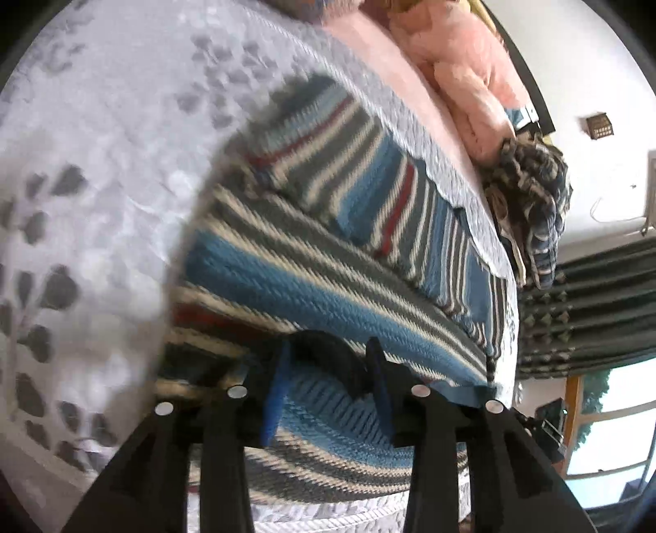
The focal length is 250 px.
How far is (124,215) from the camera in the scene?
10.5 centimetres

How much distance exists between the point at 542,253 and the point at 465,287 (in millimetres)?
670

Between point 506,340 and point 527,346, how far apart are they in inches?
77.15

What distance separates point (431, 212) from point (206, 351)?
0.27 metres

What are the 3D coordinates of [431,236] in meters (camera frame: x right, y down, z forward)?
(0.118, -0.048, 0.267)

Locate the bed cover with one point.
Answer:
[103, 164]

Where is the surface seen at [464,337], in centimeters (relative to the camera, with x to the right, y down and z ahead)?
(20.3, 8.8, 32.8)

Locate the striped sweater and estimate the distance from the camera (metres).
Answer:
(328,287), 0.178 metres

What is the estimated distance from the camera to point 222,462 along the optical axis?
0.156 ft

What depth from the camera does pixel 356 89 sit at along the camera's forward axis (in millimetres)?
284

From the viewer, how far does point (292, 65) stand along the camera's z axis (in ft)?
0.70

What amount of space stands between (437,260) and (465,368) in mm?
180

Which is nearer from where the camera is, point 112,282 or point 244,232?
point 112,282

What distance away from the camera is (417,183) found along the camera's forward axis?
0.878ft

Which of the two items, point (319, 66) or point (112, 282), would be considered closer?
point (112, 282)

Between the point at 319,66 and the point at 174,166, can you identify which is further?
the point at 319,66

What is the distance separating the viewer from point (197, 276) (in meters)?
0.12

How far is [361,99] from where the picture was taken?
0.936ft

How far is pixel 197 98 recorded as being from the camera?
0.14 metres
